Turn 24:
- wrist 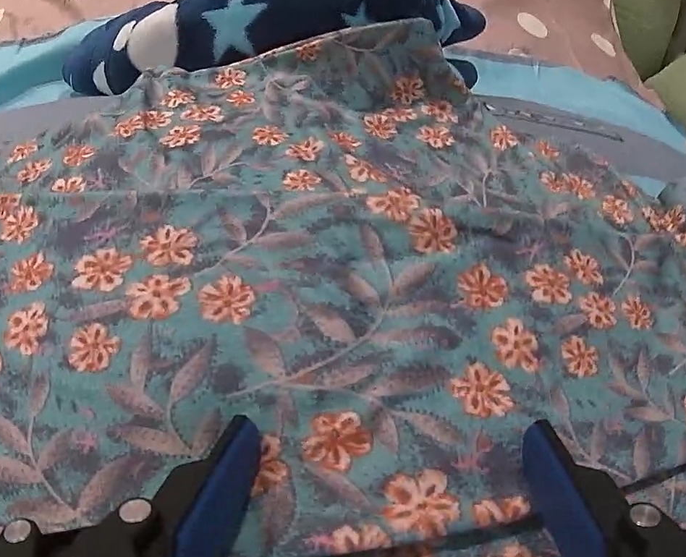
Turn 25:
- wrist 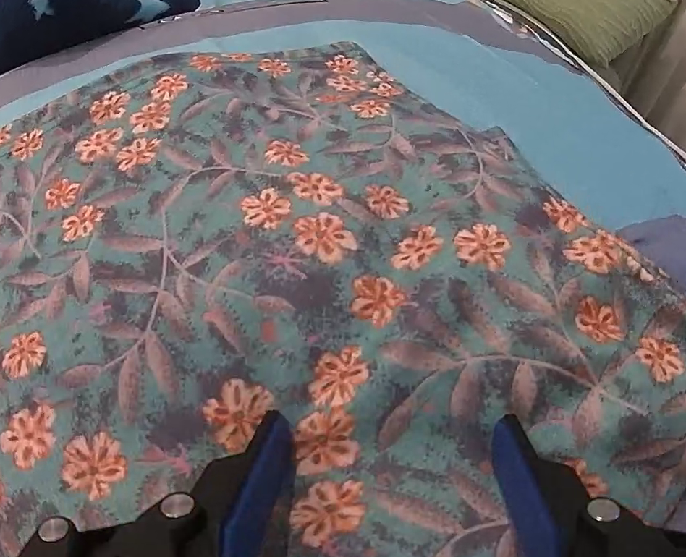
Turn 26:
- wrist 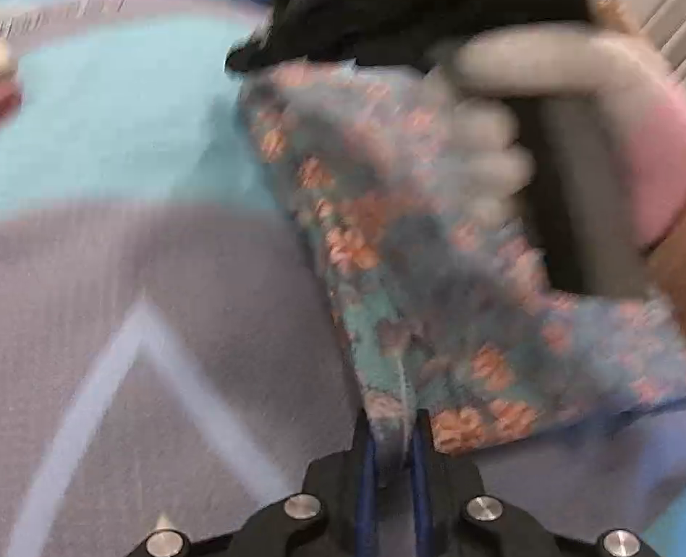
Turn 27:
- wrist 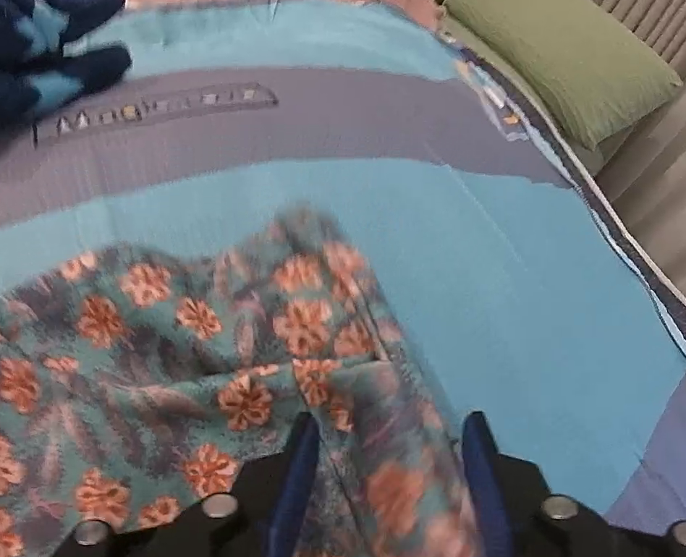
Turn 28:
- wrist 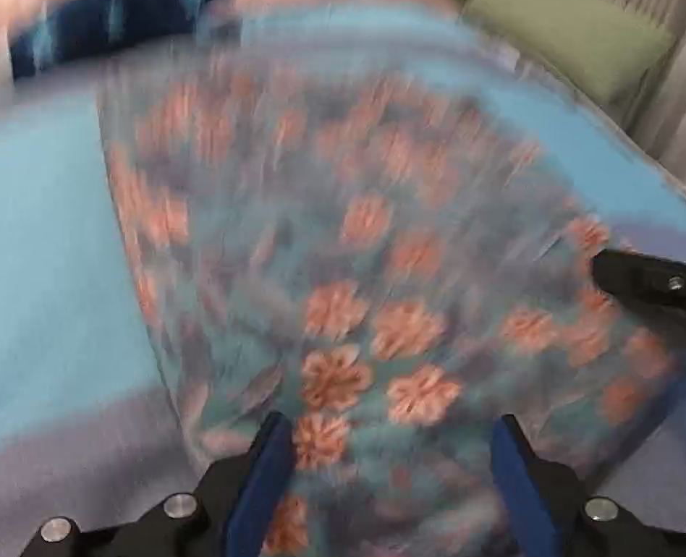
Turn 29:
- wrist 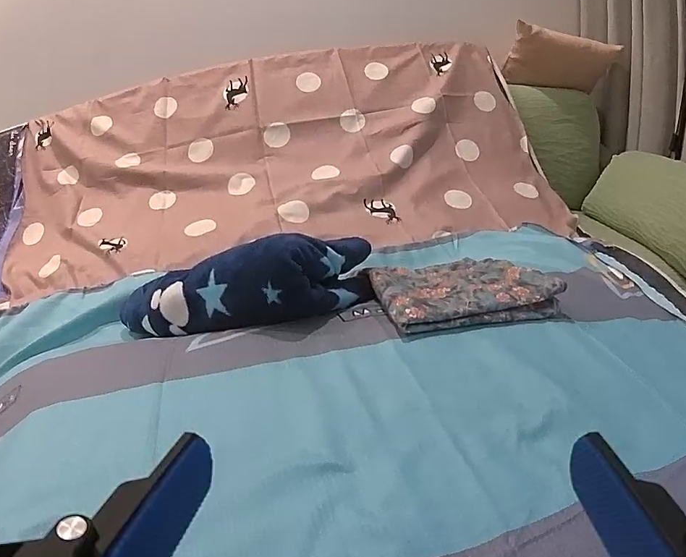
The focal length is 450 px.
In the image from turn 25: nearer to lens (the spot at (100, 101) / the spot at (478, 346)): spot at (478, 346)
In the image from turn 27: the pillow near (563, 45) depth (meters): 0.736
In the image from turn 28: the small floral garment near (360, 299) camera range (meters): 0.153
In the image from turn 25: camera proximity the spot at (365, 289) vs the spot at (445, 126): spot at (365, 289)
